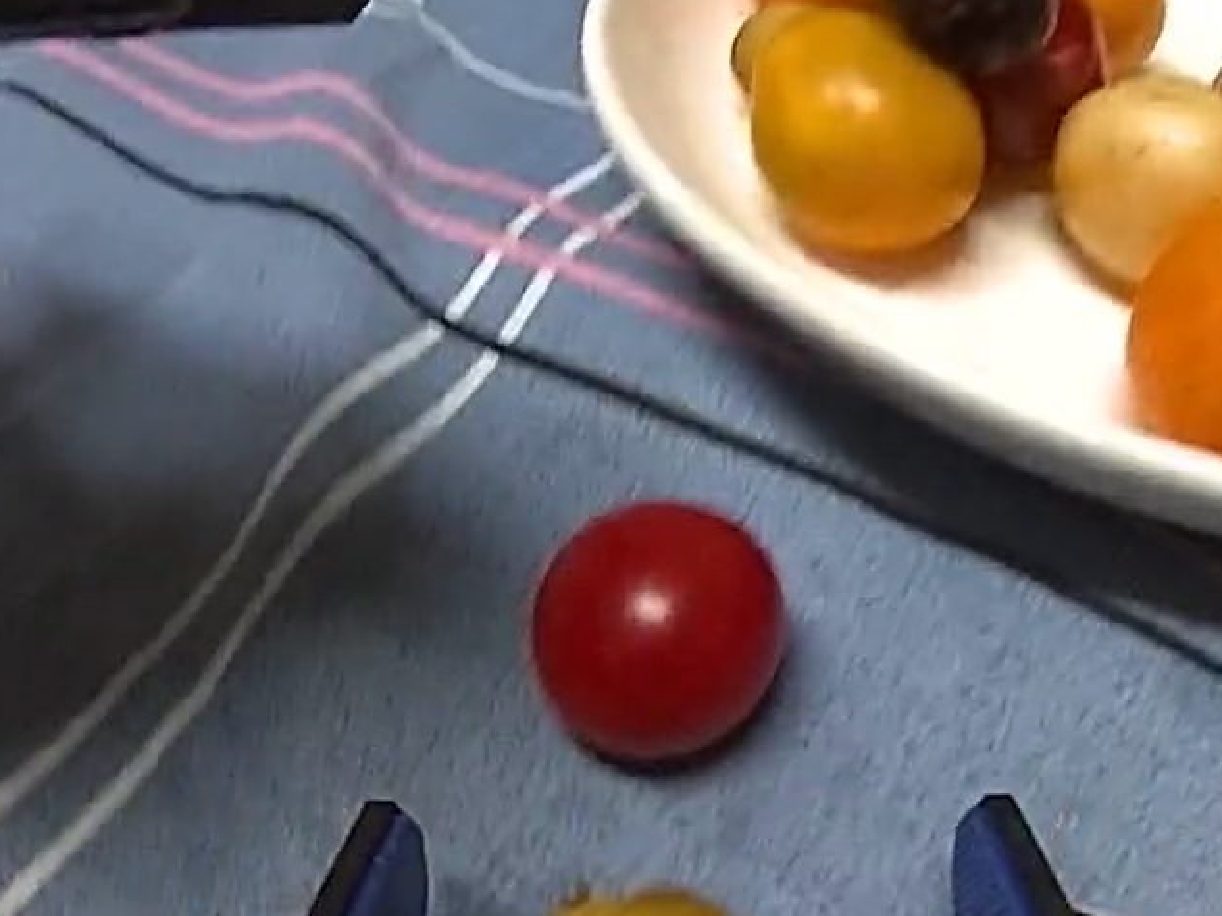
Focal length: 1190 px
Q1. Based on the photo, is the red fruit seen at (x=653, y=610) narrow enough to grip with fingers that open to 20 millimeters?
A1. no

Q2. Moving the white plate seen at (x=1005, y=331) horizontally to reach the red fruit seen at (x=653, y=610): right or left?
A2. left

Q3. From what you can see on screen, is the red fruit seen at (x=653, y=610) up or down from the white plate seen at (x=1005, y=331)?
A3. down

